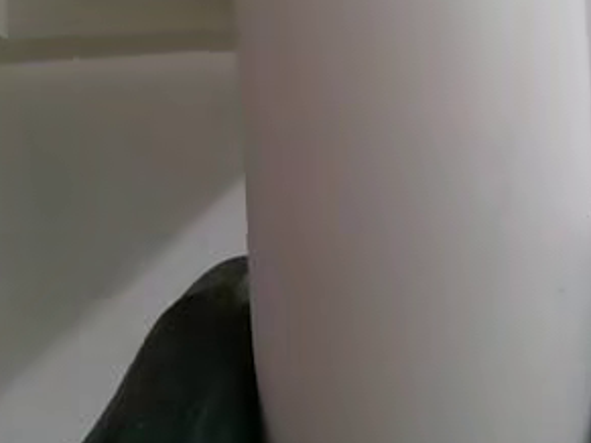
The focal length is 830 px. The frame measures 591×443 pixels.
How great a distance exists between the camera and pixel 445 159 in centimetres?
6.0

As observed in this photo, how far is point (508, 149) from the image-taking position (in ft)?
0.201

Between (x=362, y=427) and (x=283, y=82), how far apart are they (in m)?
0.028

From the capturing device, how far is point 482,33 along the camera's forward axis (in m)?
0.061

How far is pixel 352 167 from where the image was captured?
62 millimetres

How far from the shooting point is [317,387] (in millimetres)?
64

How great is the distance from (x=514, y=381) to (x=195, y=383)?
0.025 m

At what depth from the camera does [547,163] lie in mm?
63

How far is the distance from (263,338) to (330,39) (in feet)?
0.082

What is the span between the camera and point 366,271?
2.42 inches

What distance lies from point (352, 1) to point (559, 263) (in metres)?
0.026

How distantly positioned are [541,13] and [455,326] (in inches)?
1.00

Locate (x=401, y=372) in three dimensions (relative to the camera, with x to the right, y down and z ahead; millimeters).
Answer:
(8, 11, 61)

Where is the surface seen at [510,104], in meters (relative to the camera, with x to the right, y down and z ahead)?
(0.016, -0.009, 0.061)

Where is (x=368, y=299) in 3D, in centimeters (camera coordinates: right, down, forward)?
(0.6, 0.6, 6.2)

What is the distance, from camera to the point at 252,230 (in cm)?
7.1

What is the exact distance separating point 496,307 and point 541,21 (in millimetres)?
23

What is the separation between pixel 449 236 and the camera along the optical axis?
0.060 m
